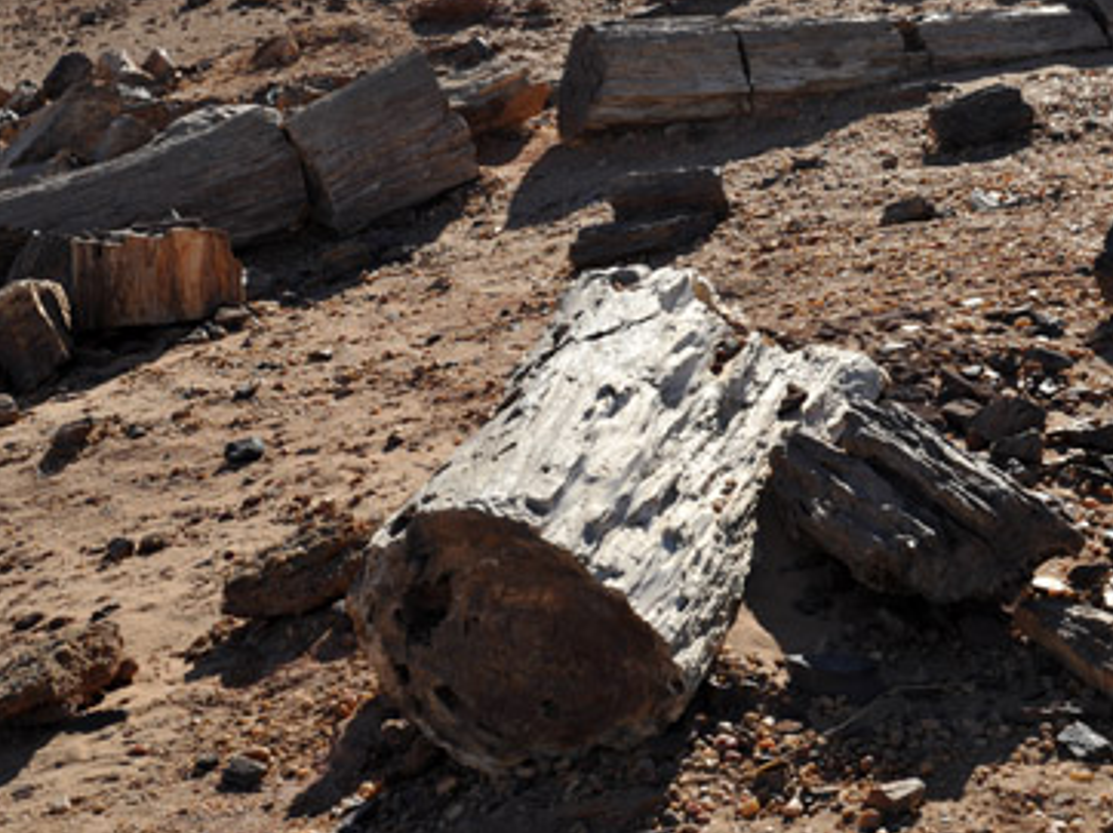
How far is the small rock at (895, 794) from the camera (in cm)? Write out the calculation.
Edge pixels: (864, 803), (926, 792)
True size: about 15.2 cm
Apparent size = sqrt((926 - 864)^2 + (803 - 792)^2) = 63 px
Focal length: about 1300 px
Distance = focal length * true size / apparent size = 1300 * 15.2 / 63 = 313.7 cm
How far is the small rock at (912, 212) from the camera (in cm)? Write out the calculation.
Edge pixels: (879, 218), (938, 211)
True size: about 31.4 cm
Apparent size = sqrt((938 - 879)^2 + (218 - 211)^2) = 59 px
Distance = focal length * true size / apparent size = 1300 * 31.4 / 59 = 691.9 cm
